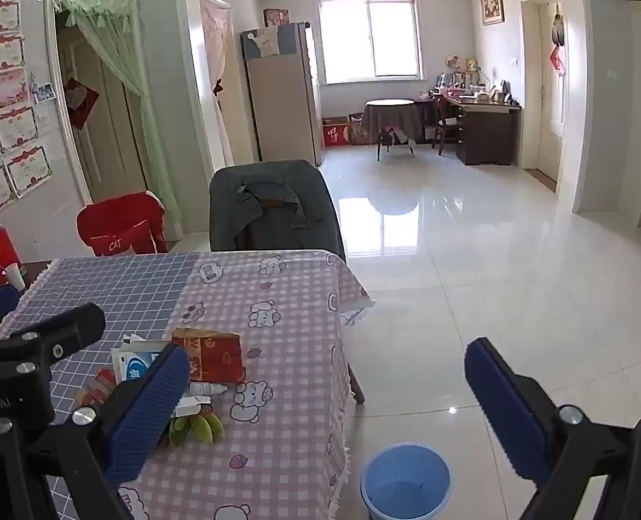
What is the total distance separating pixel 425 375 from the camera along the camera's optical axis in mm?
1292

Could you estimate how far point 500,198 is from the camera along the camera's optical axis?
2700 mm

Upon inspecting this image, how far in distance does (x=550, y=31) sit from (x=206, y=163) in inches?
147.26

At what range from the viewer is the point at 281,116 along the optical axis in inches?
144.14

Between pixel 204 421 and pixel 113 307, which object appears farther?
pixel 113 307

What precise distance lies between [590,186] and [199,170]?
333.3 centimetres

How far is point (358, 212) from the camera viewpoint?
273.8cm

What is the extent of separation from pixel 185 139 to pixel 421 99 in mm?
3327

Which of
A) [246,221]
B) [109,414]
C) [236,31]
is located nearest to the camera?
[109,414]

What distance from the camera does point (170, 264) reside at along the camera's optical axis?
85.8 centimetres

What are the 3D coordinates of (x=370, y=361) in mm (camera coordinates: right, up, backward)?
(214, -439, -1406)

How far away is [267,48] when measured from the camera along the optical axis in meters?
3.21

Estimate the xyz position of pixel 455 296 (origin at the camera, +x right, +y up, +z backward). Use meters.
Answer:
(0.717, -0.199, -1.694)

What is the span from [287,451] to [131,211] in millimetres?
1215

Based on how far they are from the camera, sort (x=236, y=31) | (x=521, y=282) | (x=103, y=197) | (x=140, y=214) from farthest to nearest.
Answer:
(x=236, y=31) → (x=103, y=197) → (x=521, y=282) → (x=140, y=214)

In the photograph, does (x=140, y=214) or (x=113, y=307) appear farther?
(x=140, y=214)

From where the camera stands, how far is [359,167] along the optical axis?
380.5cm

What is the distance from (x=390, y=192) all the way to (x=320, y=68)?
2.65 m

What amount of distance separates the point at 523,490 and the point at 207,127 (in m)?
2.79

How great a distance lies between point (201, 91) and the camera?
7.067 feet

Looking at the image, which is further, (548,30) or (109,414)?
(548,30)

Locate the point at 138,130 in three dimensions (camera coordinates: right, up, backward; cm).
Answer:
(-138.3, 97.0, -215.0)

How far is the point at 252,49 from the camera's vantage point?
10.509ft
